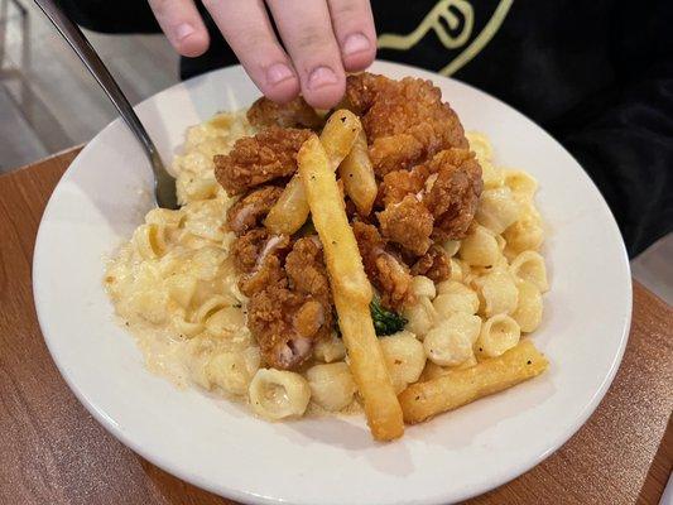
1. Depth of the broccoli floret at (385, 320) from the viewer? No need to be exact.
434 mm from the camera.
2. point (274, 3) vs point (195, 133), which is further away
I'd go with point (195, 133).
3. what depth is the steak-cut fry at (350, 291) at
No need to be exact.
Somewhere near 403 mm.
